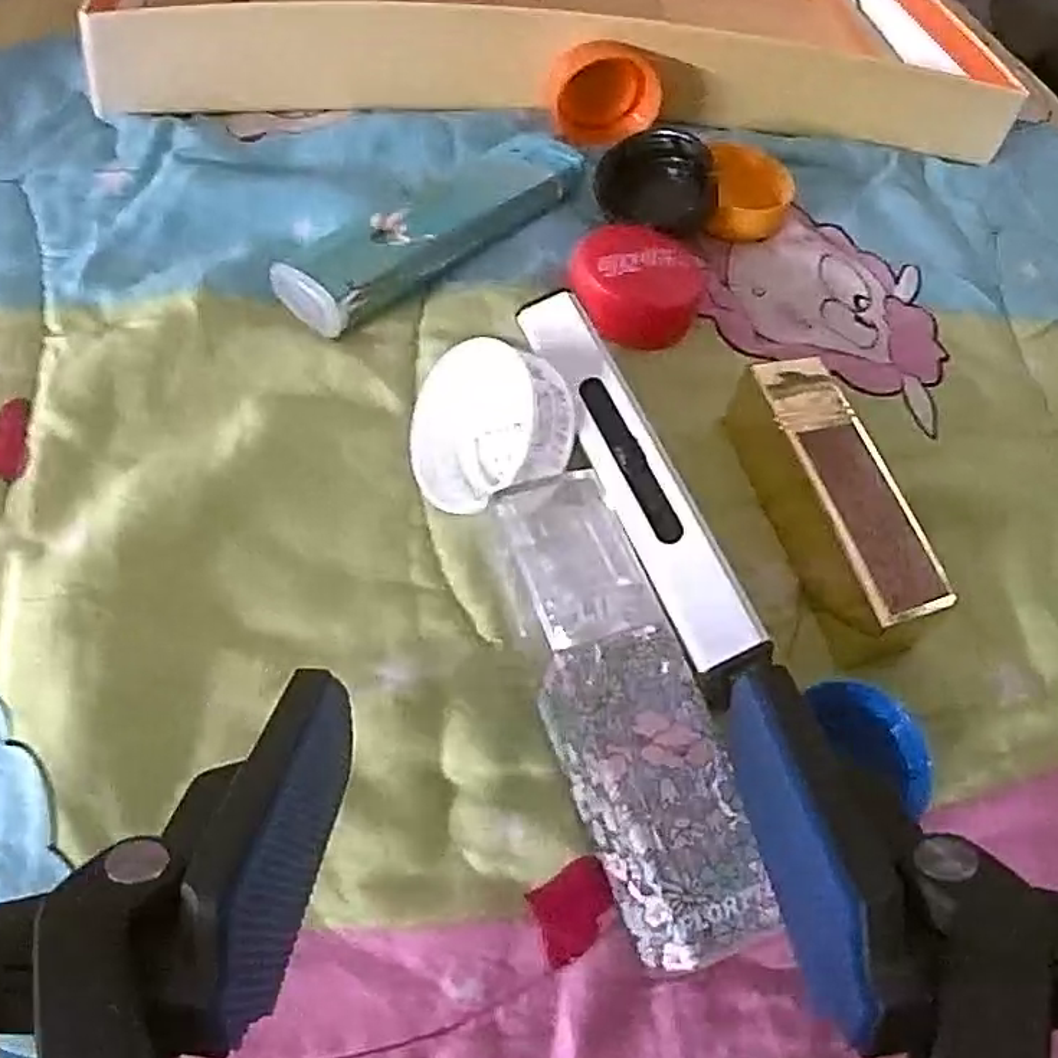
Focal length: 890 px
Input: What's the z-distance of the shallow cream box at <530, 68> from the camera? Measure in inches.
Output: About 8.9 inches.
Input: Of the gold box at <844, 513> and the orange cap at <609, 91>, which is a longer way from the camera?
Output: The orange cap.
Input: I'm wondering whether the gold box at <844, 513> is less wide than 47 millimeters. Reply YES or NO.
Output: YES.
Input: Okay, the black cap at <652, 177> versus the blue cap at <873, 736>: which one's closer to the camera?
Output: The blue cap.
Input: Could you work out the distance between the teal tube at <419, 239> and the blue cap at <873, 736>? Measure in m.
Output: About 0.133 meters.
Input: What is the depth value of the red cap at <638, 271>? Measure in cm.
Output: About 18.7 centimeters.
